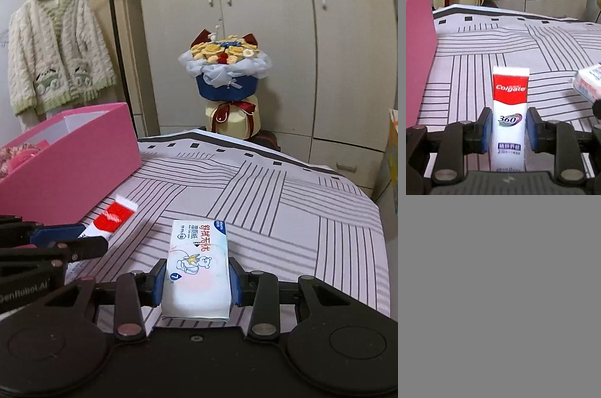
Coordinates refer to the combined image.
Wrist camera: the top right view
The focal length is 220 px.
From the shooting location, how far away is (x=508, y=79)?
0.474ft

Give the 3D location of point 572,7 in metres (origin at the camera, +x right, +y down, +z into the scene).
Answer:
(0.361, -0.460, 1.011)

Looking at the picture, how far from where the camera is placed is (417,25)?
8.40 inches

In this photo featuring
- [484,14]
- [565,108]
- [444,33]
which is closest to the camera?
[565,108]

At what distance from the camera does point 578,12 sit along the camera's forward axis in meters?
1.037

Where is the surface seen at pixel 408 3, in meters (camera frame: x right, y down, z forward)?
(-0.093, -0.087, 0.180)

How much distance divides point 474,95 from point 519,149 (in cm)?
12.2

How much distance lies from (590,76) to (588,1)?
3.328 feet

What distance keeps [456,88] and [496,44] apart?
116 millimetres

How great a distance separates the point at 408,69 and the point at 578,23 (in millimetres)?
375

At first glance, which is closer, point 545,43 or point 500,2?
point 545,43

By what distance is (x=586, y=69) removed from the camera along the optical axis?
0.194 m

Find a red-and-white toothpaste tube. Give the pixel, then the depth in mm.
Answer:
[510, 115], 148 mm

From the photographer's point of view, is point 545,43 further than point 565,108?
Yes

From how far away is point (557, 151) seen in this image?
0.265ft

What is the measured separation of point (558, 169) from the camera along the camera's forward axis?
67 mm

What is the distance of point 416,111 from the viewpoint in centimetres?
21.4

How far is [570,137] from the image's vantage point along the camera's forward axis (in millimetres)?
92
